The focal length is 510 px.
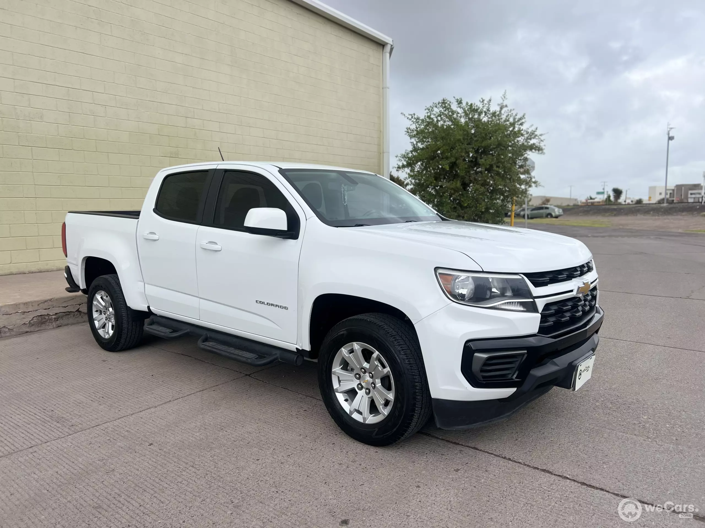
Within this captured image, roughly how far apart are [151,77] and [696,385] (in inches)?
390

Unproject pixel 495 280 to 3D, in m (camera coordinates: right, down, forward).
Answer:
(0.81, 0.09, 2.88)

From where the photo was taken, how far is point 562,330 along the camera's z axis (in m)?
3.11

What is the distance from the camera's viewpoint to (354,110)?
14.3 m

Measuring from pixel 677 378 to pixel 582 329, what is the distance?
1.82m

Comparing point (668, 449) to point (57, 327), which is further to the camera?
point (57, 327)

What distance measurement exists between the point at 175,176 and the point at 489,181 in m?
9.21

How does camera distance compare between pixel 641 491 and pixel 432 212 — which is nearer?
pixel 641 491

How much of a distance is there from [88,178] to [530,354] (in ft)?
28.8

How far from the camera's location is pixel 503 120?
508 inches

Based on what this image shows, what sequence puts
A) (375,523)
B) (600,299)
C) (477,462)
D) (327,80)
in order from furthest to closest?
(327,80), (600,299), (477,462), (375,523)

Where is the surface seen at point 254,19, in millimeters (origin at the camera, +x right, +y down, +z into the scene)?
(-2238, -5622, 11594)

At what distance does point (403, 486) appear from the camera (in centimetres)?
284

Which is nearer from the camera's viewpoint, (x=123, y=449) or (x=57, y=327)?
(x=123, y=449)

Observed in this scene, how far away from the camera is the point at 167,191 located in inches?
190

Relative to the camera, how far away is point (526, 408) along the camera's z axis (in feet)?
12.6

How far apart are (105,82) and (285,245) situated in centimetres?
750

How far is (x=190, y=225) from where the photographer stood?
4406mm

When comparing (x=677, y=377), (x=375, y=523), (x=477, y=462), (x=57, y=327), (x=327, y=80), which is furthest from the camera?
(x=327, y=80)

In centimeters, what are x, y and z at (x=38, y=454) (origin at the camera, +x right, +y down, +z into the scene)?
(-201, 122, 324)

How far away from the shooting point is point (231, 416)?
3.77 meters

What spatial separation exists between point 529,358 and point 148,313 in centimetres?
371

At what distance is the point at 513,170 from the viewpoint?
12.6 metres
